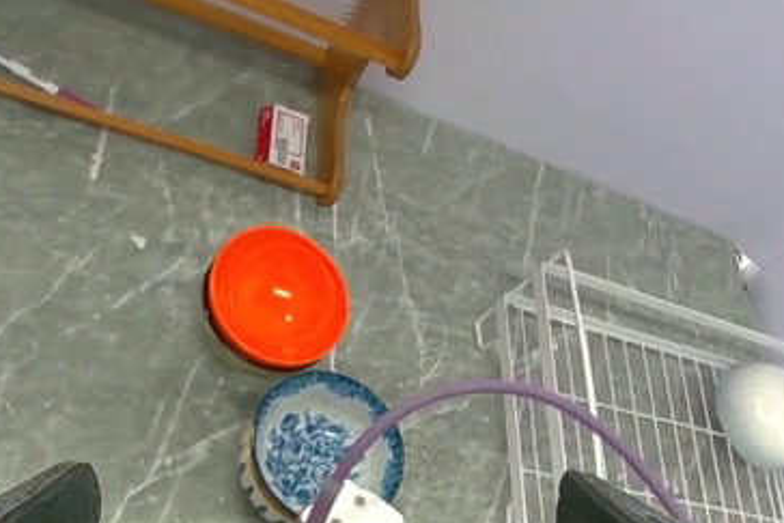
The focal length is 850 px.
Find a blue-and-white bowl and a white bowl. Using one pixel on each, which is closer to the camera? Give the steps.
Blue-and-white bowl: at (313, 414), depth ~ 65.9 cm
White bowl: at (772, 410), depth ~ 85.1 cm
Comparison: 65.9 < 85.1
Closer to the camera: blue-and-white bowl
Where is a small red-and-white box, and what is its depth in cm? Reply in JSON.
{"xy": [283, 130], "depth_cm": 78.6}
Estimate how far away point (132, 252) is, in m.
0.688
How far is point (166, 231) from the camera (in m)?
0.712
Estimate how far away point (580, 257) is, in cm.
95.7
